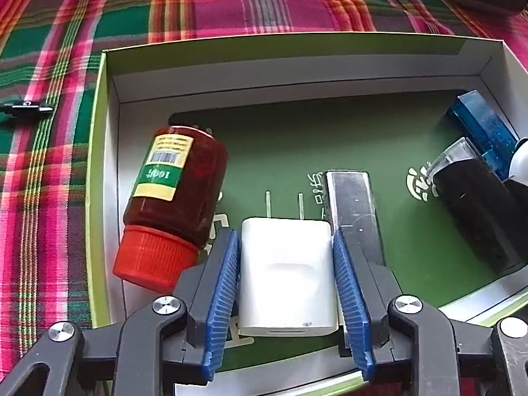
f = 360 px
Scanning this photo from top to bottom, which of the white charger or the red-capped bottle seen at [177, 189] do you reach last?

The white charger

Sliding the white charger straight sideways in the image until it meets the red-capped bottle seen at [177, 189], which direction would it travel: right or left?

Left

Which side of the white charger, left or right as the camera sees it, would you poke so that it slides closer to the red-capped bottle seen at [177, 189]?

Right

